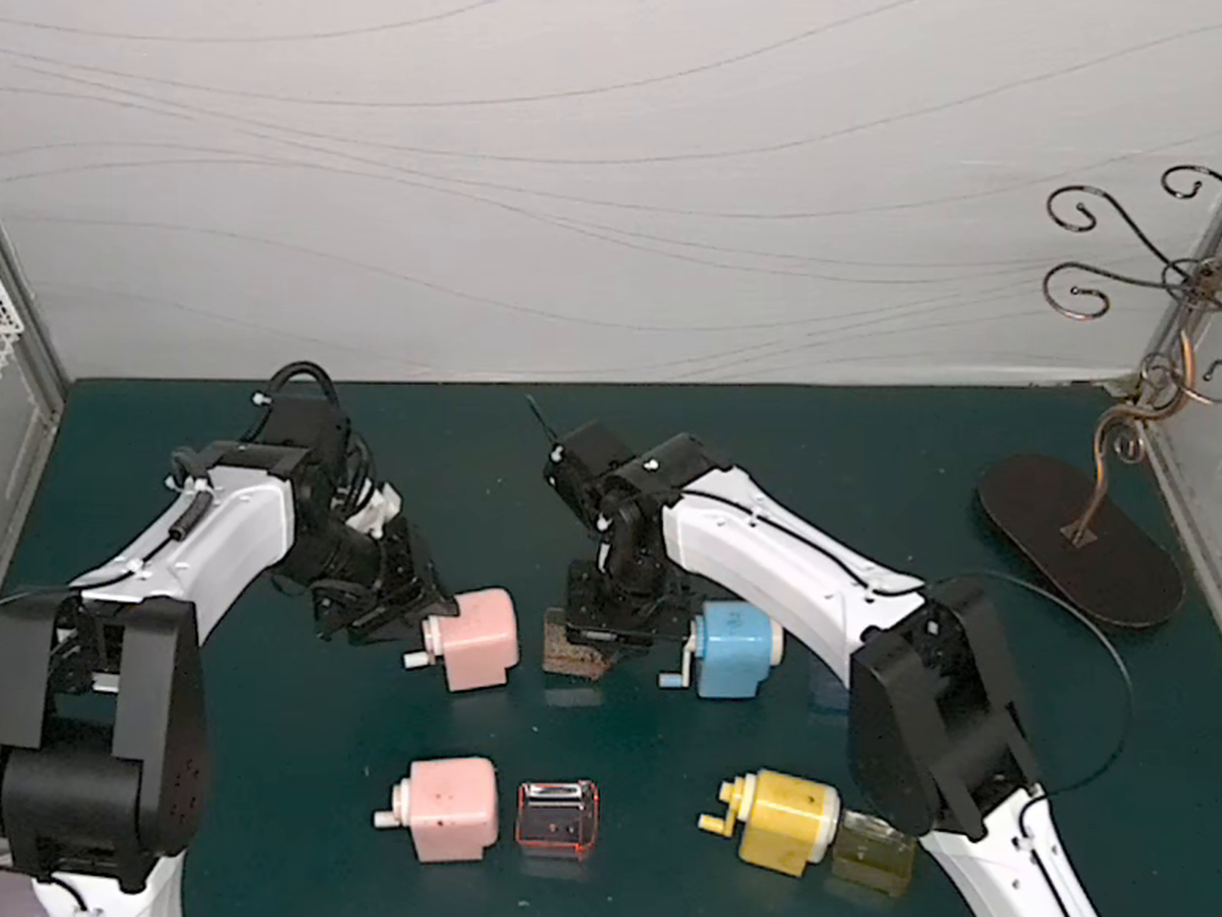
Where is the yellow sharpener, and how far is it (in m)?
(786, 824), 0.852 m
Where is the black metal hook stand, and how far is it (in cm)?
(1104, 555), 107.7 cm
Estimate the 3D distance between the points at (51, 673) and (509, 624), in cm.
46.2
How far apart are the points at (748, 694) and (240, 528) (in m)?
0.497
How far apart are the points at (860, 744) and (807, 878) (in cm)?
28.0
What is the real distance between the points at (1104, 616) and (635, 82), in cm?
63.4
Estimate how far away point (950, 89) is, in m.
1.016
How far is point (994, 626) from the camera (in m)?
0.648
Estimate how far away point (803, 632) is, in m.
0.686
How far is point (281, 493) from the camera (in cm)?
71.6
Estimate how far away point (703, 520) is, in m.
0.751
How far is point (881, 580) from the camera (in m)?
0.664
